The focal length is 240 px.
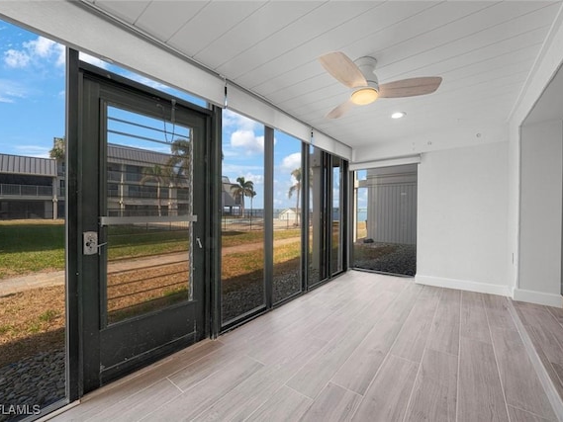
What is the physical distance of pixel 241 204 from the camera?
278cm

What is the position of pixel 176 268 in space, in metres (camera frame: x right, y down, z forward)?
(-0.87, 0.48, 2.06)

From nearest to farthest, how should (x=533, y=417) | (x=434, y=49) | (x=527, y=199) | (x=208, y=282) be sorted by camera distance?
(x=533, y=417), (x=434, y=49), (x=208, y=282), (x=527, y=199)

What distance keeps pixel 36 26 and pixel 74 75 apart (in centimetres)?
25

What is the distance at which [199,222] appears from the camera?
219cm

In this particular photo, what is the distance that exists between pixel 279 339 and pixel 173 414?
995 mm

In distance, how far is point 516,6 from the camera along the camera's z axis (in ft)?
4.44

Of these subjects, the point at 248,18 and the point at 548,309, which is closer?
the point at 248,18

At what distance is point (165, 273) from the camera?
199 centimetres

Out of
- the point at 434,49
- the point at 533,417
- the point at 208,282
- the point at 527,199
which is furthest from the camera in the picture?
the point at 527,199

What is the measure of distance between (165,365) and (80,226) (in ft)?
3.87

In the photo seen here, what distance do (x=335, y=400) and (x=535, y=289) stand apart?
283 centimetres

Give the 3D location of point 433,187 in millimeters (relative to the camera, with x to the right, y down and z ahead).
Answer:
(2400, -373, 3720)

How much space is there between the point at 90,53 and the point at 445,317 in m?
3.78

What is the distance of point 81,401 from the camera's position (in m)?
1.51

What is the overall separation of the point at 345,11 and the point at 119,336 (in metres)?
2.58

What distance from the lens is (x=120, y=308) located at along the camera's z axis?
175 centimetres

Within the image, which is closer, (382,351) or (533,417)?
(533,417)

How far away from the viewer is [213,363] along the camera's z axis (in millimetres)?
1880

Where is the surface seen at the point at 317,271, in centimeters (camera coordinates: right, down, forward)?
(58, 97, 386)

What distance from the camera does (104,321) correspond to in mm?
1666

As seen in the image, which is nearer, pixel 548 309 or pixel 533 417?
pixel 533 417

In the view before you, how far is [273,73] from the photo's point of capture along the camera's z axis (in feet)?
7.01
